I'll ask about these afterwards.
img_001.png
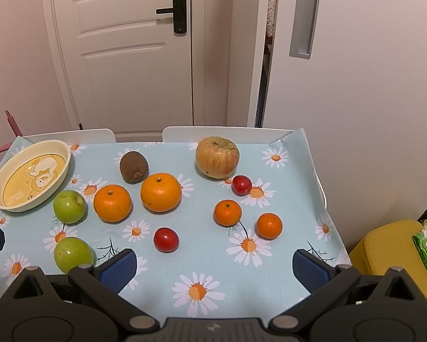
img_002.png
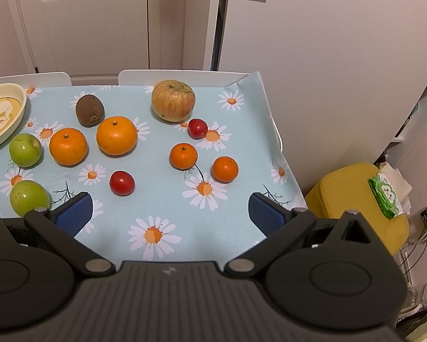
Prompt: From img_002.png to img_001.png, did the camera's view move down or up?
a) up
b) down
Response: a

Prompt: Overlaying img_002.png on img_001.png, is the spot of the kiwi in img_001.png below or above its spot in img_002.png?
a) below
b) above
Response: a

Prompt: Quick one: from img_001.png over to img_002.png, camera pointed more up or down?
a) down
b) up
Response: a

